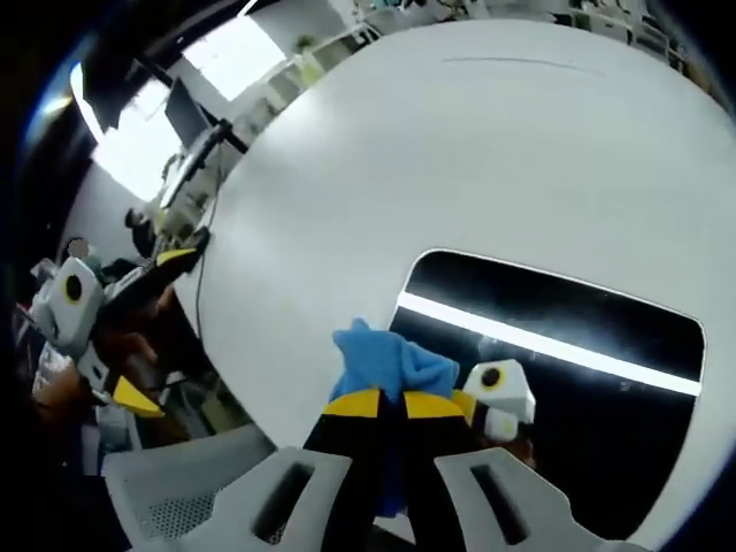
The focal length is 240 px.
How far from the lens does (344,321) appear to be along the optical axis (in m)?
0.167

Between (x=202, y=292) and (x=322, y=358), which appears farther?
(x=202, y=292)

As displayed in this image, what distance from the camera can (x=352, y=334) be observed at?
123 millimetres

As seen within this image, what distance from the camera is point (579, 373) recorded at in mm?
89

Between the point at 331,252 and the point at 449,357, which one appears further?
the point at 331,252

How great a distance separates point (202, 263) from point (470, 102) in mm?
452

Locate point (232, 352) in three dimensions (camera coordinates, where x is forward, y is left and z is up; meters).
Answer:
(0.213, 0.156, -0.074)

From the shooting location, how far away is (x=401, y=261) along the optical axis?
16.6 centimetres

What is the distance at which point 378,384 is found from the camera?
10.5 centimetres

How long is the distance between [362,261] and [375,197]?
0.208ft

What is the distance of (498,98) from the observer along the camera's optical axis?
0.643ft

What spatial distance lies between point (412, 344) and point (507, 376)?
0.178 feet

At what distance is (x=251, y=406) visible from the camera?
17.6 cm

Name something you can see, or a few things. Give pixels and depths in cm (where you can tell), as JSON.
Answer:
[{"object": "dark rectangular mirror", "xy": [575, 334]}, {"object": "blue cleaning cloth", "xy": [385, 362], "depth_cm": 11.0}]

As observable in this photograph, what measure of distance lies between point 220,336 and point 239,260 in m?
0.098

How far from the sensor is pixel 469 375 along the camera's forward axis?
116mm

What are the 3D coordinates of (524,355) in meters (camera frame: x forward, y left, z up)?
(0.107, -0.075, -0.039)

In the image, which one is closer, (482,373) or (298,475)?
(298,475)
